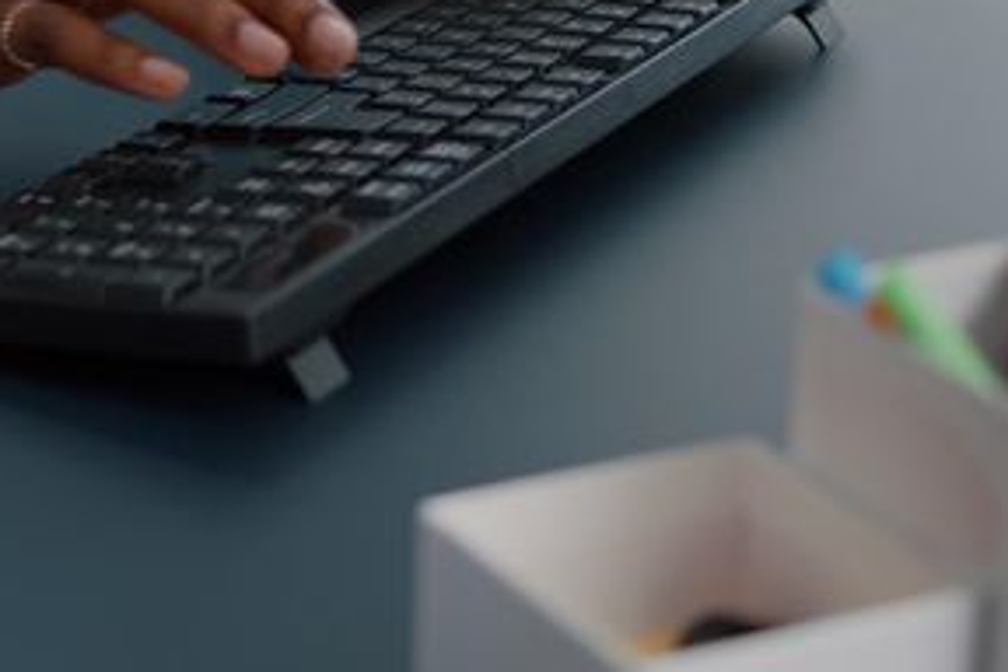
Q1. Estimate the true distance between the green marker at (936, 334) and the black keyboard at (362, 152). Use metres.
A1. 0.37

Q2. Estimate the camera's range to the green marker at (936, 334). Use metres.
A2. 0.96

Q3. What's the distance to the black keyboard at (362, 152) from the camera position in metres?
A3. 1.31

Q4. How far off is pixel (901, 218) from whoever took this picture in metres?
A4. 1.35

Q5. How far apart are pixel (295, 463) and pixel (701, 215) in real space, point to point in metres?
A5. 0.25

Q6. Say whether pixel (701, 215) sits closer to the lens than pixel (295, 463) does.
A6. no

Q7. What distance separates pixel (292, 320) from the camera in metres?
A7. 1.19

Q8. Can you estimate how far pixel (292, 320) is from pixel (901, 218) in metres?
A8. 0.27

